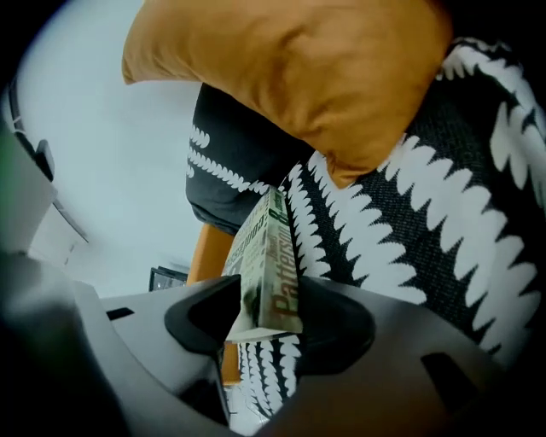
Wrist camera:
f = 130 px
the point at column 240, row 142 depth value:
25.4 centimeters
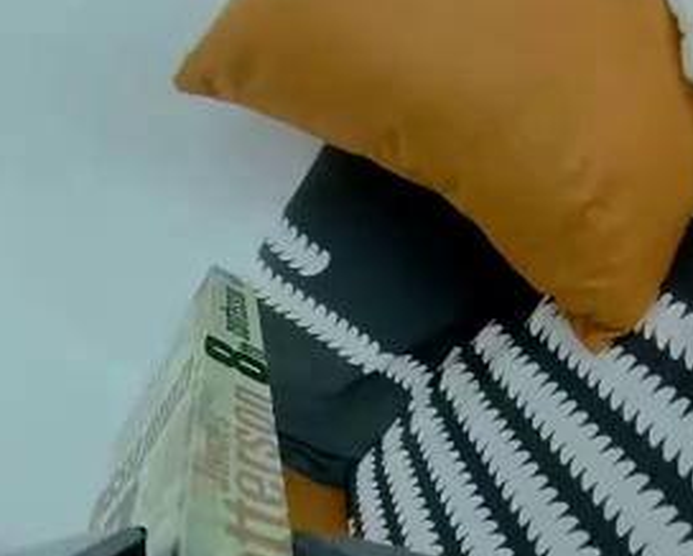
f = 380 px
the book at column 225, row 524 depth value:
8.3 centimeters
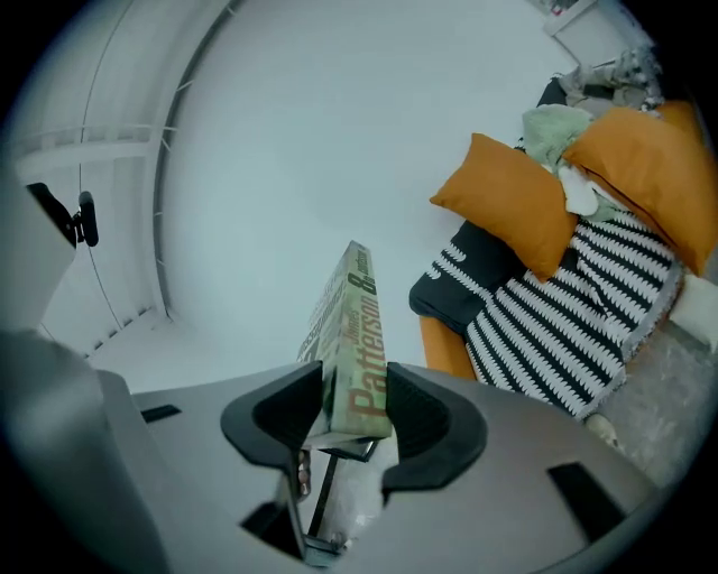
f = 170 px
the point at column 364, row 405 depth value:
8.8 centimeters
